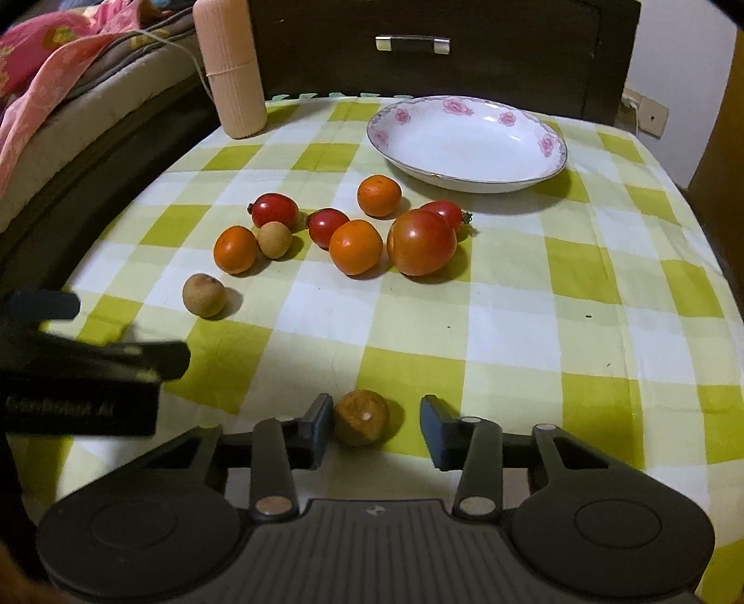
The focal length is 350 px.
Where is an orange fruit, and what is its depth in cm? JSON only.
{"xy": [355, 248], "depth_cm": 20.3}
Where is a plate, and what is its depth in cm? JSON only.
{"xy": [458, 143], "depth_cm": 30.1}
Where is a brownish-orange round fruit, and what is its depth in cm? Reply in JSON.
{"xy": [236, 248], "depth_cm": 20.9}
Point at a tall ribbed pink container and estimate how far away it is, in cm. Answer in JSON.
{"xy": [223, 42], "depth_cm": 24.1}
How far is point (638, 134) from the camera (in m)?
0.579
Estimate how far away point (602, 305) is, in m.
0.196
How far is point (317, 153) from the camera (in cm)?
31.4
